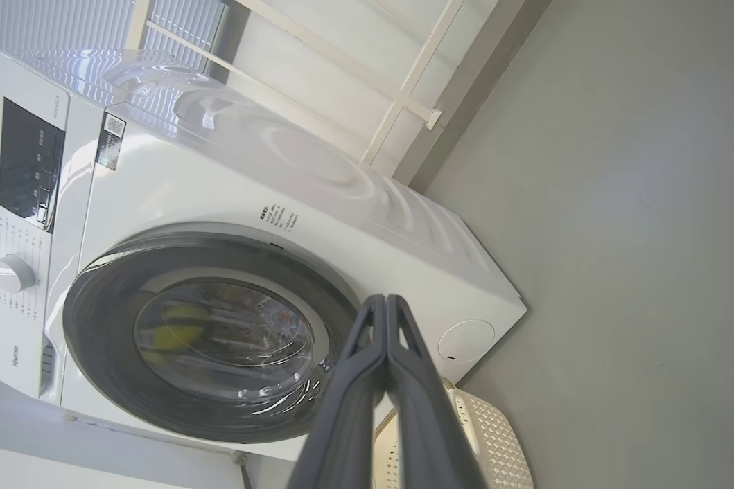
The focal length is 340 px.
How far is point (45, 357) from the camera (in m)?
0.521
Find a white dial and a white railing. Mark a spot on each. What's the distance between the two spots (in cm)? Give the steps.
White dial: at (13, 276), depth ≈ 44.2 cm
White railing: at (401, 94), depth ≈ 108.7 cm
Offset in the image plane ≈ 77.4 cm
Depth offset = 108.7 − 44.2 = 64.5 cm
Straight-line distance = √(offset in the image plane² + depth offset²) = √(77.4² + 64.5²) = 100.8 cm
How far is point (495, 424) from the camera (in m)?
0.460
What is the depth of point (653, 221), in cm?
46.3
